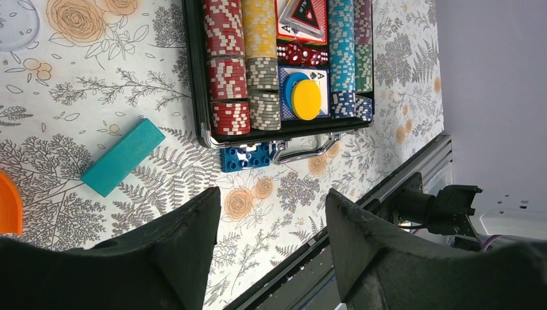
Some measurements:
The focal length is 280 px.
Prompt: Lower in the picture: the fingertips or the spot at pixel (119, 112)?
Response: the fingertips

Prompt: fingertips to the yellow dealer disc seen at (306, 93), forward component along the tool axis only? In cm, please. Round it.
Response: about 20 cm

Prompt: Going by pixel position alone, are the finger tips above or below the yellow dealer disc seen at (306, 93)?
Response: below

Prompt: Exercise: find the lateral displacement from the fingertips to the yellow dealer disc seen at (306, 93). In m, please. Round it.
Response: right: 0.04 m

